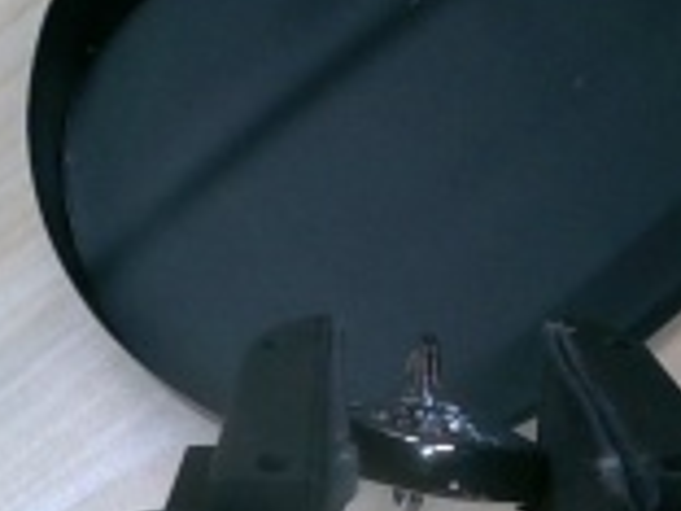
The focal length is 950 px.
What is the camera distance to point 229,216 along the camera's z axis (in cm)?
23.9

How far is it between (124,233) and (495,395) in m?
0.100

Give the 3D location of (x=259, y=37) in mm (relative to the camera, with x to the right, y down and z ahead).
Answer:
(-21, -56, 252)

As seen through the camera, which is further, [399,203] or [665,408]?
[399,203]

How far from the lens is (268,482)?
0.074m

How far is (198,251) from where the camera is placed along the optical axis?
23.6cm

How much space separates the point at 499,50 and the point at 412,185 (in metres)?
0.045

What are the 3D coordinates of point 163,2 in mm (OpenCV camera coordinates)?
(-46, -65, 252)

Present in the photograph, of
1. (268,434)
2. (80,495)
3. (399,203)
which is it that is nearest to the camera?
(268,434)

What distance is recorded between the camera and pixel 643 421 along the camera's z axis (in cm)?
8.2

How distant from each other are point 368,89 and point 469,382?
0.262ft

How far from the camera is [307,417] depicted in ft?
0.277

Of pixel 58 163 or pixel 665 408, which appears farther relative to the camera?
pixel 58 163

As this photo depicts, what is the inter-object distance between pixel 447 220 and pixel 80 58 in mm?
101

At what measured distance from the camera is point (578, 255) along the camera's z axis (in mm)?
242

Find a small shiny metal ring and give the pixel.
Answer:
(434, 447)

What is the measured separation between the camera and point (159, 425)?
0.224 metres

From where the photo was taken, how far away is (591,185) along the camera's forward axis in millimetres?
247
